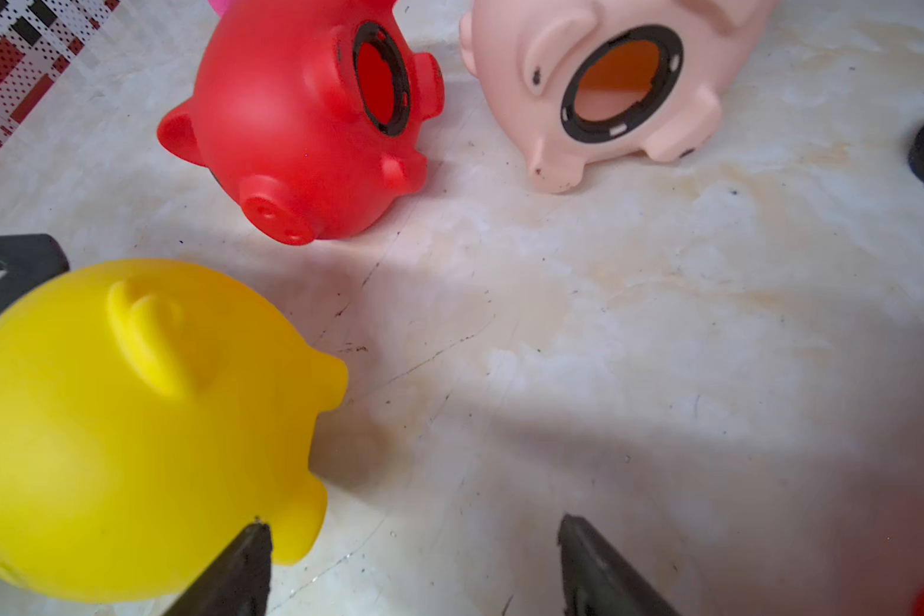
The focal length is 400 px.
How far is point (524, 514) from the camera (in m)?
0.15
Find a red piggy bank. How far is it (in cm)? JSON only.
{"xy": [314, 100], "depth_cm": 15.9}
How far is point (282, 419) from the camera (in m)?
0.13
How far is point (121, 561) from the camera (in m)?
0.10
